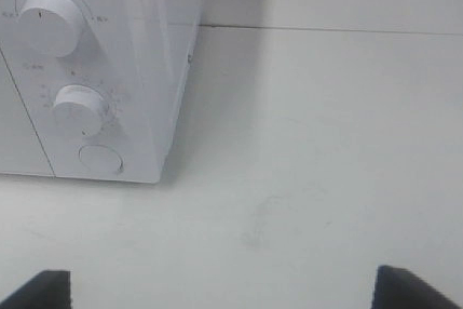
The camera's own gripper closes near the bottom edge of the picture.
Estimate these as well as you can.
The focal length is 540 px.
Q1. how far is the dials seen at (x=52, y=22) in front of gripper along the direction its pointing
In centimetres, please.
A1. 22.4 cm.

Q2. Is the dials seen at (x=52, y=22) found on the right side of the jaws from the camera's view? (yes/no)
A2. No.

